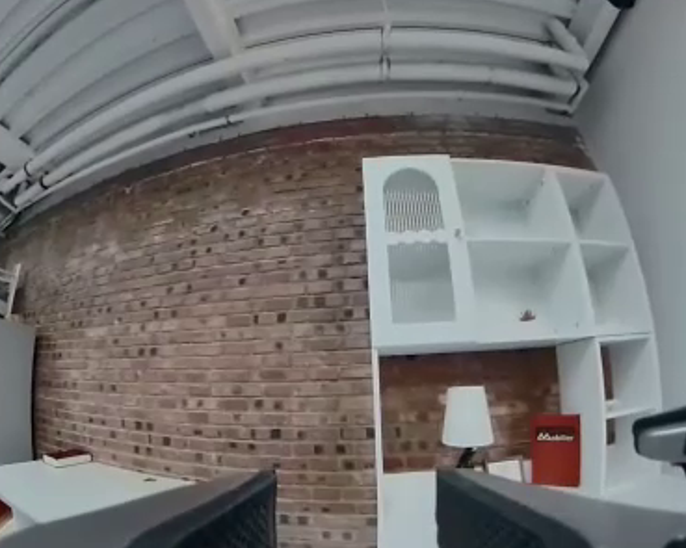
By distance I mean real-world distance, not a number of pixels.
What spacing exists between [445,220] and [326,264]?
53.4 centimetres

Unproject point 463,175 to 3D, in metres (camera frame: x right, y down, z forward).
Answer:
(0.437, -0.378, 0.995)

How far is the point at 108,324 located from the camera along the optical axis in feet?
4.132

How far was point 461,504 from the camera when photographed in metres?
0.064

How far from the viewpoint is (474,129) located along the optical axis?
4.606 feet

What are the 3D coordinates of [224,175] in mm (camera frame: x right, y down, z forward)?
(-633, -542, 1474)

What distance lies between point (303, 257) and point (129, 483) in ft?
4.043

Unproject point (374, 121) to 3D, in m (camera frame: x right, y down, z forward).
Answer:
(0.161, -0.833, 1.487)

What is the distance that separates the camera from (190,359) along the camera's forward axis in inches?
44.25

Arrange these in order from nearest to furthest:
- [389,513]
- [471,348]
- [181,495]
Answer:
[181,495] → [389,513] → [471,348]

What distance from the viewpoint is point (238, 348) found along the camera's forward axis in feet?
3.647

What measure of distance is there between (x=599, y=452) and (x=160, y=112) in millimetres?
2446

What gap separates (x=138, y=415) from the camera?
3.483ft

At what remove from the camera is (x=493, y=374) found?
0.939 meters

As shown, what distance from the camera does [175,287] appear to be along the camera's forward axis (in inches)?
49.79

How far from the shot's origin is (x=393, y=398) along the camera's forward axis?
0.957 m

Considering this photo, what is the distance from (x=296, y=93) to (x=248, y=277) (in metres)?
0.979

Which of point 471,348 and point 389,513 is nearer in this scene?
point 389,513

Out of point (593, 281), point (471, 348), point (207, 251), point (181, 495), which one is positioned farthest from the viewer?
point (207, 251)

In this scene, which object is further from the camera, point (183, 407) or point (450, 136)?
point (450, 136)

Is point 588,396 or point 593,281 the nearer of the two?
point 588,396

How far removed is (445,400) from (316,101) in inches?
59.23

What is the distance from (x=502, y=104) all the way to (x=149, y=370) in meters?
2.264
